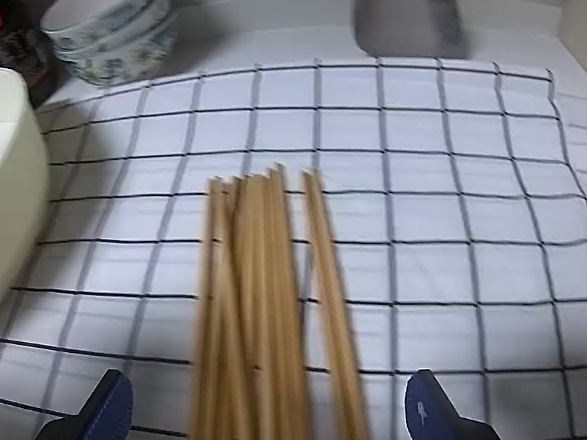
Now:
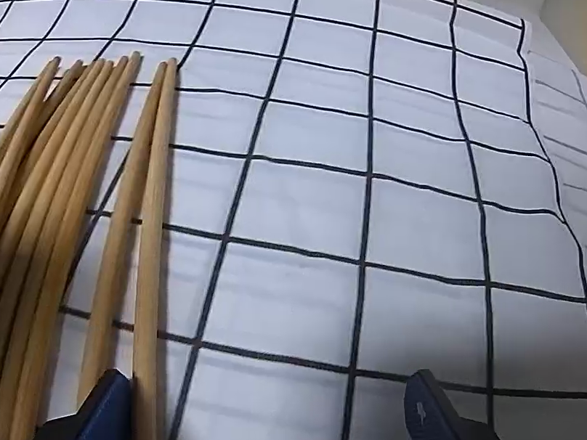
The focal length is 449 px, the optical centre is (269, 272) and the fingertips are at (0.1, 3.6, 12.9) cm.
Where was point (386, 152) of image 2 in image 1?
[476, 220]
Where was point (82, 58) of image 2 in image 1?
[234, 173]
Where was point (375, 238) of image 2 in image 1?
[482, 287]
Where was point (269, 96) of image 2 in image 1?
[389, 190]
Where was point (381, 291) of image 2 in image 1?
[492, 321]
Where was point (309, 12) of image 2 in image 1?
[394, 104]
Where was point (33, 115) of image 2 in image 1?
[225, 229]
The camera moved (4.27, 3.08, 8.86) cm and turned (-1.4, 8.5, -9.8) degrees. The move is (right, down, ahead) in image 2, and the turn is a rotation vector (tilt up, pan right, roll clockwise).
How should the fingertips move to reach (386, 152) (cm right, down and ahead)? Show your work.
In image 1: (476, 220)
Lens distortion: large, but it has little effect on this depth
Corrected for the turn = (476, 220) rotated by (1.4, -8.5, 9.8) degrees = (407, 241)
Parallax in y = 241 - 152 = 89 px
Pixels from centre = 241 - 272 = -31 px
Depth = (focal length * move down - pixels from centre * move ahead) / parallax = (449 * 3.08 - (-31) * 8.86) / 89 = (1382.92 - (-274.66)) / 89 = 1657.58 / 89 = 18.6 cm
Right of the camera ≈ 5.1 cm
Down from the camera ≈ -5.3 cm
Offset = (right, down, depth) - fingertips = (5.1, -5.3, 18.6) - (0.1, 3.6, 12.9) = (5.0, -8.9, 5.7) cm
Would closing now pinch that exact spot? no
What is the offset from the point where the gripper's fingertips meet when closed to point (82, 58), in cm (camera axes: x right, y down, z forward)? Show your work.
In image 1: (234, 173)
Lens distortion: too large to triangulate
Depth by eye ≈ 20.2 cm
Right of the camera ≈ -9.9 cm
Down from the camera ≈ -11.3 cm
Offset = (right, down, depth) - fingertips = (-9.9, -11.3, 20.2) - (0.1, 3.6, 12.9) = (-10.0, -14.9, 7.3) cm
Would closing now pinch that exact spot? no
